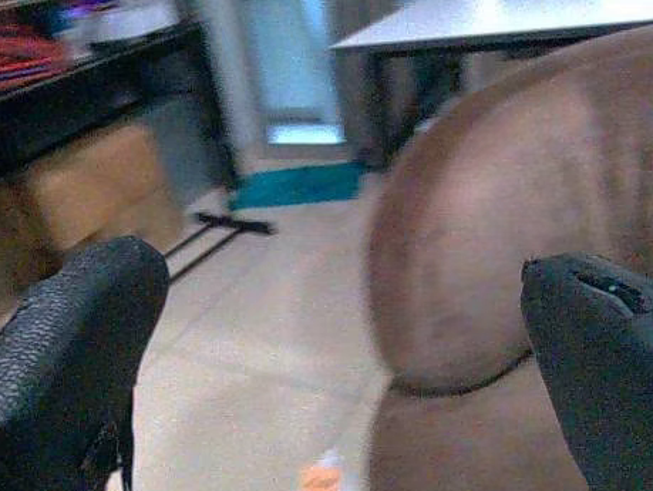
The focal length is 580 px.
How far off is pixel <605, 269> from whoever took this picture?
Answer: Estimated at 0.089m.
Is pixel <420, 420> nearer to the point the photo was taken from than pixel <542, 310>? Reply YES or NO.
Answer: NO
If I'm looking through this camera, how far away is pixel <564, 302>?
Answer: Pixel <564, 302> sits about 0.089m away.
Pixel <500, 320> to pixel <605, 269>, how far?
Answer: The distance is about 0.662m.
Tell me how far into the scene pixel <500, 320> sits, measured from the camera.
Answer: Its depth is about 0.722m.
